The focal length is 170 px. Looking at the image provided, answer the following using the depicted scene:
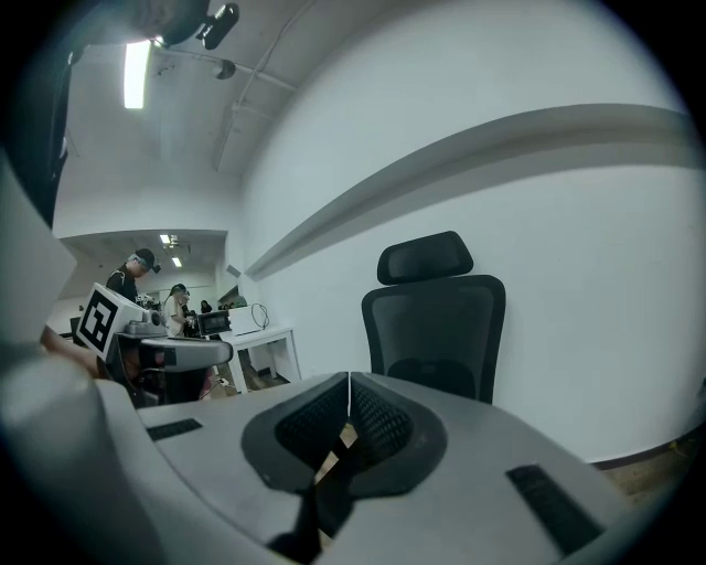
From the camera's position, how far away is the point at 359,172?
621 mm

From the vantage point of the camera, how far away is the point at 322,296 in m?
1.087

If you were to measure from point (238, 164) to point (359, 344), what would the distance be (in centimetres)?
300.4

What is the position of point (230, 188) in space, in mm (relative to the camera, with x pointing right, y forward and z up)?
(-1940, 2039, 1514)

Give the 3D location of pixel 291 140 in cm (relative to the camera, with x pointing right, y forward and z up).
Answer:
(-48.3, 101.6, 112.5)

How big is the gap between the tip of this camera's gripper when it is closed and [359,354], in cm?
86.9

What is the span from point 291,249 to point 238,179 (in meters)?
2.149

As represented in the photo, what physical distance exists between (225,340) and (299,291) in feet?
2.633

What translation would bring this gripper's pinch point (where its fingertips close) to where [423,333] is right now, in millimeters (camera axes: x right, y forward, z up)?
(249, 436, -119)

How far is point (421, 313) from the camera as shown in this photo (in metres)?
0.560

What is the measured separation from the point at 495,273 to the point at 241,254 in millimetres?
2620

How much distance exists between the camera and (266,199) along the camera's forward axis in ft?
4.367

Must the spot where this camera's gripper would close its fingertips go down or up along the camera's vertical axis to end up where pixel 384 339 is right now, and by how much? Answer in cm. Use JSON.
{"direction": "down", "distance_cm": 16.2}

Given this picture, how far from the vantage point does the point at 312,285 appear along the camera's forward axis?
3.784 feet

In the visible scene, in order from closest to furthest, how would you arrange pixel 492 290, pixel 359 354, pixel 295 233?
pixel 492 290 < pixel 359 354 < pixel 295 233

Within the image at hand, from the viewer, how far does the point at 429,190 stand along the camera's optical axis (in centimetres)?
58.6

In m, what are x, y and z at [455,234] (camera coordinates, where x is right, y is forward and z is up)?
(0.351, 0.511, 0.173)

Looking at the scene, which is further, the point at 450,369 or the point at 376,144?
the point at 376,144

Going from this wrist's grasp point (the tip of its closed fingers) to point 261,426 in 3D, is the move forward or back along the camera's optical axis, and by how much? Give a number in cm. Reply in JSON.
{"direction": "back", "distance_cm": 6.2}

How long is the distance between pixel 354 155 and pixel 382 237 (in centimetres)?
39.9

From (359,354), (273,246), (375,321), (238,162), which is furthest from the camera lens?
(238,162)

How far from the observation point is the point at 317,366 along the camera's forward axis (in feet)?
3.962

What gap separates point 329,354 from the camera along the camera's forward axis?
3.575 feet

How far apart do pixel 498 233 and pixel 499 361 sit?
1.469ft

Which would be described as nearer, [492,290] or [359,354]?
[492,290]

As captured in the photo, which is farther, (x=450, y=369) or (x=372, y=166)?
(x=372, y=166)

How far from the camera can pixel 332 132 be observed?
71.3 centimetres
